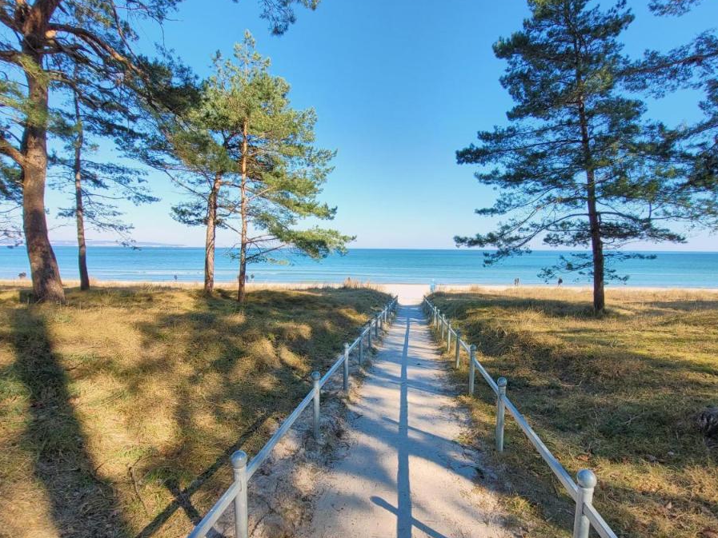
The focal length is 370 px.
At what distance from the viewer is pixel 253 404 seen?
18.1 feet

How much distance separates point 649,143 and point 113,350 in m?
12.3

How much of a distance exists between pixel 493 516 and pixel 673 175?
32.1 feet

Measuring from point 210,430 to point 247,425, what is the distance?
47 cm

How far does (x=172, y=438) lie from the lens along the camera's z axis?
430 cm

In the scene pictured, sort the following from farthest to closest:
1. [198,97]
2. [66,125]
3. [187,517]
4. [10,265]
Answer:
[10,265], [198,97], [66,125], [187,517]

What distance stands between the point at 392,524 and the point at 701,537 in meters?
2.41

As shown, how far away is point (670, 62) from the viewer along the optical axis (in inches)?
318

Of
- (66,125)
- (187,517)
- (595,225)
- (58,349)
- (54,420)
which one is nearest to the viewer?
(187,517)

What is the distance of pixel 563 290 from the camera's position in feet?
88.2

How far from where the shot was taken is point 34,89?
6583 mm

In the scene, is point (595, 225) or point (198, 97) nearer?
point (198, 97)

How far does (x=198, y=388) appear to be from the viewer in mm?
5551

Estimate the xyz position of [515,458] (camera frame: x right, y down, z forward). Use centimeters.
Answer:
(183, 222, 401)

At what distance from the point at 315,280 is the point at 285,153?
2836 cm

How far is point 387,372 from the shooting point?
7917 millimetres

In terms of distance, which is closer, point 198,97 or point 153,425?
point 153,425

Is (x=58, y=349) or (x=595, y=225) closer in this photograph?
(x=58, y=349)

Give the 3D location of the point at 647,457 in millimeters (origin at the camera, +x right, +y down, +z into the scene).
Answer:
(3196, 2093, 3686)

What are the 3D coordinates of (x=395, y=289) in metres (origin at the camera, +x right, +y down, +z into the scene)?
(3.46, 2.05, 32.77)

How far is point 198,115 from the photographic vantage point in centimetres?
859

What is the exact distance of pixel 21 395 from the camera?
4.37m

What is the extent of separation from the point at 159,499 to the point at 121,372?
261cm
